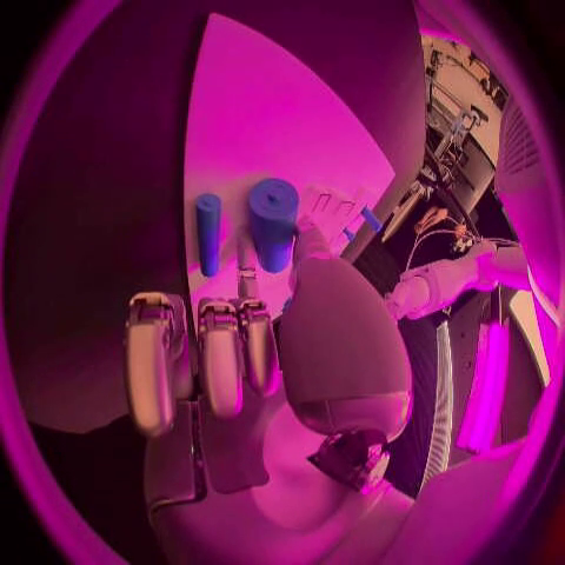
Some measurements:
Find the depth of pixel 208,271. (Unit: mm) Leave out the unit.
105
Which one's further back, pixel 266,171 or pixel 151,157?
pixel 266,171
I want to know how far pixel 238,190 is from the camera. (Unit: mm) Leave out the unit.
95
